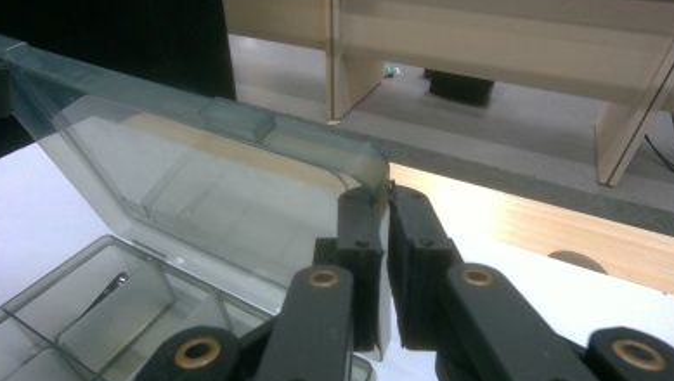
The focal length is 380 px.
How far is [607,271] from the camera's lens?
29.8 centimetres

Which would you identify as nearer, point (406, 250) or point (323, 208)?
point (406, 250)

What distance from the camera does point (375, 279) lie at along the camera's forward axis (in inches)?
3.03

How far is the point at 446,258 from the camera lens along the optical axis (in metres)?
0.076

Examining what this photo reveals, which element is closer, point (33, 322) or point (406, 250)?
point (406, 250)

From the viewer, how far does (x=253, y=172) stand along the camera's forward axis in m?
0.144

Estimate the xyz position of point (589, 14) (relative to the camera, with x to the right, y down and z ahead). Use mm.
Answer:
(793, -552, 1154)

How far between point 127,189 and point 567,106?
2.228 m

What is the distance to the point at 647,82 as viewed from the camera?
1.188 metres

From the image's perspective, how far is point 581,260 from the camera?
30.6 cm

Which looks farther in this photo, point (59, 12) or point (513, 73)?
point (513, 73)

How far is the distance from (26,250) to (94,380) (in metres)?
0.165

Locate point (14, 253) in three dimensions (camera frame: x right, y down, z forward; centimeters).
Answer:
(-24.6, 4.8, 29.2)

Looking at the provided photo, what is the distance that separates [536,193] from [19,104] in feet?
4.912

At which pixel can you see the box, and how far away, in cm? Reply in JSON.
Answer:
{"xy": [32, 329], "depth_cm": 19.5}

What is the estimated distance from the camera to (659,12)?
3.535 ft

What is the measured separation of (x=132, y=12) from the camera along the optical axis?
101.4 cm

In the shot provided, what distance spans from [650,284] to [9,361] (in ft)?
1.432
